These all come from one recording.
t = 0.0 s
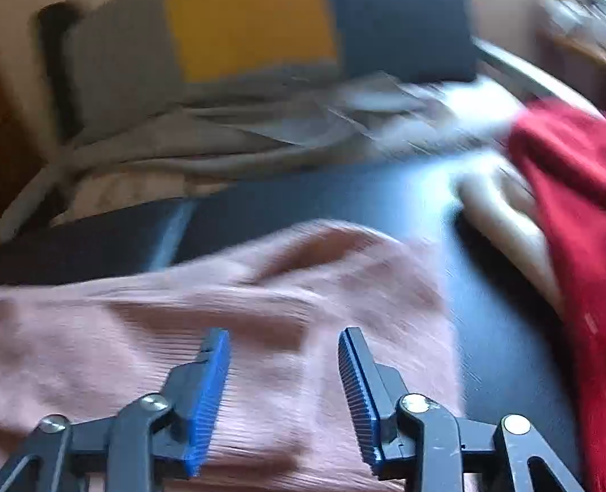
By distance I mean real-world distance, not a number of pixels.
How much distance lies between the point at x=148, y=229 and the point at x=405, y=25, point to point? About 69.7 centimeters, straight-line.
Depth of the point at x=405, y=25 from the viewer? About 65.4 centimeters from the camera.
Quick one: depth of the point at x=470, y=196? Roughly 27.1 centimeters.
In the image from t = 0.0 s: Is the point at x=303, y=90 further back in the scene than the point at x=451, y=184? Yes.
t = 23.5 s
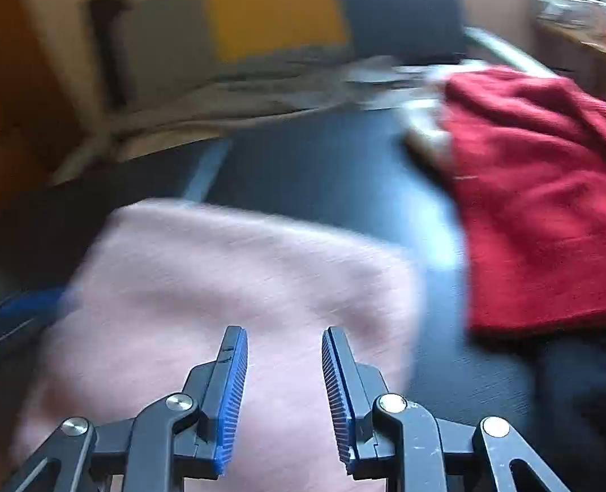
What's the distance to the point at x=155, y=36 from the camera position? 92.3 centimeters from the camera.
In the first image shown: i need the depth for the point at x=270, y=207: Roughly 35.3 centimeters from the viewpoint.
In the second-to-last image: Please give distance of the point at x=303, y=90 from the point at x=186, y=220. ~48.6 centimeters
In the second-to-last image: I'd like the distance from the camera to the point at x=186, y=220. Estimated at 36.7 centimeters.
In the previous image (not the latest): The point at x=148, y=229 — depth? Maybe 37.0 centimeters.
